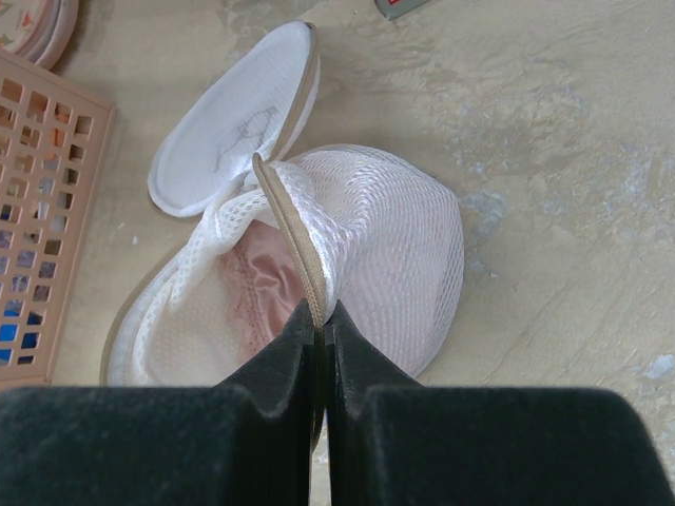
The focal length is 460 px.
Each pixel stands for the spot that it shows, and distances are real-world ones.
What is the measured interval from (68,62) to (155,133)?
0.150m

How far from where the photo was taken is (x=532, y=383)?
0.258 meters

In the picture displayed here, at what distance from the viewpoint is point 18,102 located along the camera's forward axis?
334 mm

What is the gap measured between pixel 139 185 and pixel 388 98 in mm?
224

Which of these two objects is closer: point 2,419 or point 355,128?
point 2,419

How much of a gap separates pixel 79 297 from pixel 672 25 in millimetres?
471

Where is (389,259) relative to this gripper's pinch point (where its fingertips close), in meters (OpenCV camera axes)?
(0.027, -0.015, 0.038)

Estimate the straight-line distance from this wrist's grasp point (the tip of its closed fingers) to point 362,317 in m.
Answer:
0.027

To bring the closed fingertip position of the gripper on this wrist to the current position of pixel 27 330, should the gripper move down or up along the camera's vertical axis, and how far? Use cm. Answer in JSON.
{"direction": "down", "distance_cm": 4.8}

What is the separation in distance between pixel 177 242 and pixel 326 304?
0.269 metres

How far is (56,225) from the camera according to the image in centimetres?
38.2

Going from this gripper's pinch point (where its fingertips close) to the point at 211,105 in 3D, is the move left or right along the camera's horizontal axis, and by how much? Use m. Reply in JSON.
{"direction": "left", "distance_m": 0.091}

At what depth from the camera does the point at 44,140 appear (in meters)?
0.355

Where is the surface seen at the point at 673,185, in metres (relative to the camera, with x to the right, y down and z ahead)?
(0.179, -0.036, 0.246)

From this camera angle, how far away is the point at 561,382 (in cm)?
25.3

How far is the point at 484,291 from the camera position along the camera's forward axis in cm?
27.4

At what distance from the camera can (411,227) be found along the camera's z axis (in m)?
0.203

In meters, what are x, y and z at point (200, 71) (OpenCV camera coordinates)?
(-0.114, -0.152, 0.379)

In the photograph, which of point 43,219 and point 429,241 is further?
point 43,219

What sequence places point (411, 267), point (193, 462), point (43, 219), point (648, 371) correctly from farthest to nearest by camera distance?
1. point (43, 219)
2. point (648, 371)
3. point (411, 267)
4. point (193, 462)

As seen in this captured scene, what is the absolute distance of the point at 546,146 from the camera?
0.891 ft

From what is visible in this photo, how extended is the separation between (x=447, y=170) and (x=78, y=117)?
319mm

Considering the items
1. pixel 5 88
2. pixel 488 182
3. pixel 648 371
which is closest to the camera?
pixel 648 371

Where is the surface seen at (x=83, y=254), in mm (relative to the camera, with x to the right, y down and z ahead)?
(-229, 1, 403)

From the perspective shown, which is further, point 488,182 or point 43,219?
point 43,219

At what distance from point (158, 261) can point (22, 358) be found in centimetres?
14.9

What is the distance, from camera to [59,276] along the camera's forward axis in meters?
0.389
